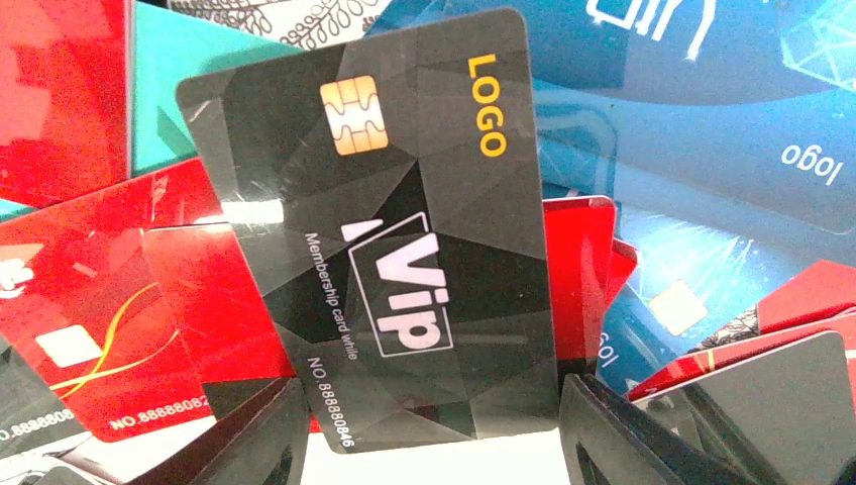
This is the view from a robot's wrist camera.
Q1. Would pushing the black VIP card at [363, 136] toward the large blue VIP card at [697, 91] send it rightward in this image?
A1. yes

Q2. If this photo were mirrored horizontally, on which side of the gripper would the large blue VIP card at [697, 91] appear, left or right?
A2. left

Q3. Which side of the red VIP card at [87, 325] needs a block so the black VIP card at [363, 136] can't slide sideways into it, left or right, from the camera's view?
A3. right

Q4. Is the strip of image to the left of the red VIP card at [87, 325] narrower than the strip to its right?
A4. yes

